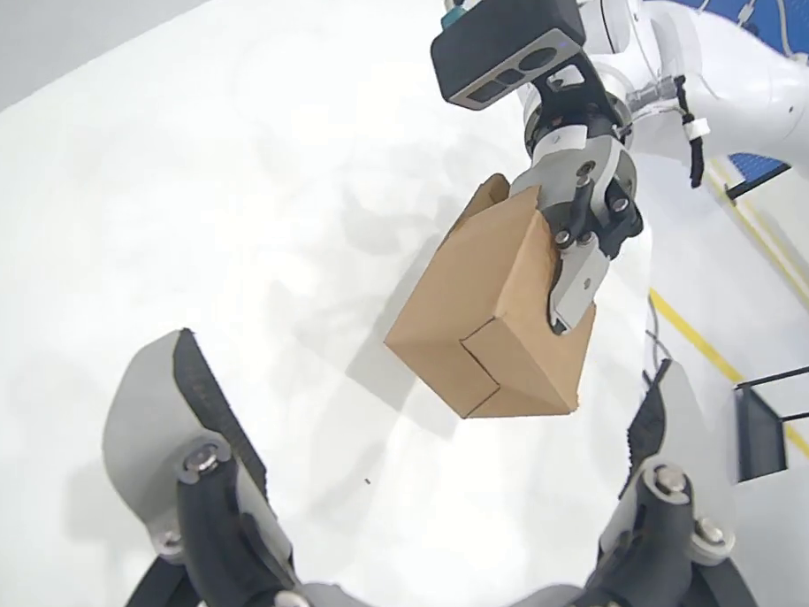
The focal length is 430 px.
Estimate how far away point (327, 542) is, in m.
0.254
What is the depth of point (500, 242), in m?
0.223
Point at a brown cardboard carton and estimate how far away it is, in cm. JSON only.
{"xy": [471, 331], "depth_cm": 19.4}
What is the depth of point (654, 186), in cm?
231.9
